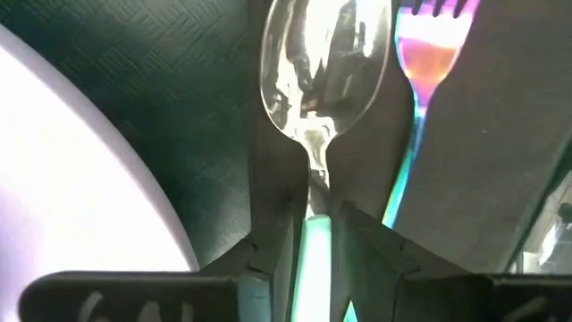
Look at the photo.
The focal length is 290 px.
Which way must the camera pan, right or left, for the fork at [420, 106] to arrive at the middle of the frame?
right
For someone standing in front of the camera and facing it, is the fork at [420, 106] to their right or left?
left
